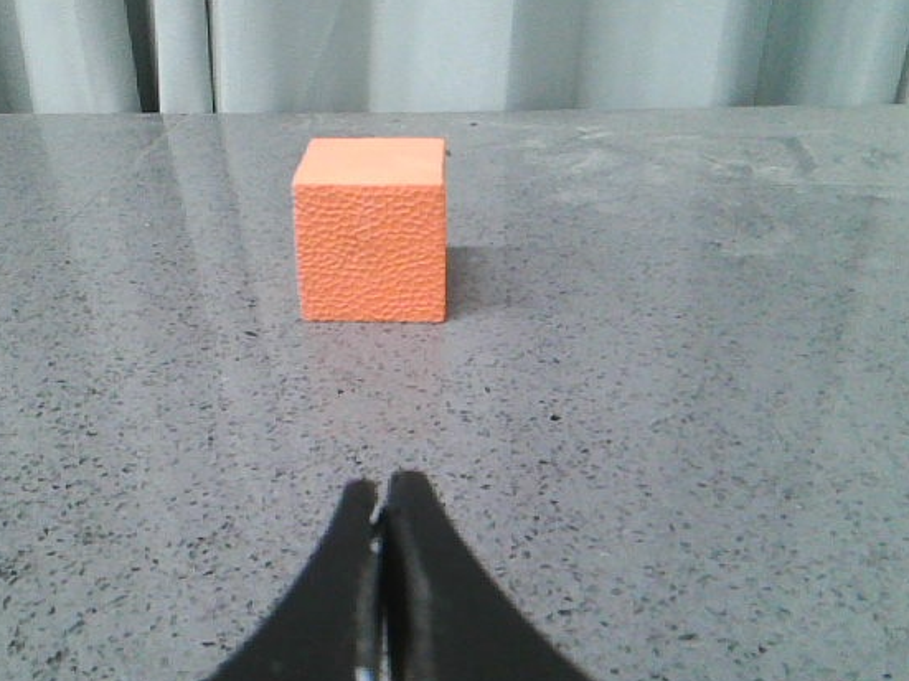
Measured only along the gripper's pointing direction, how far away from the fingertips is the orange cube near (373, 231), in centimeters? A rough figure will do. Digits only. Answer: 21
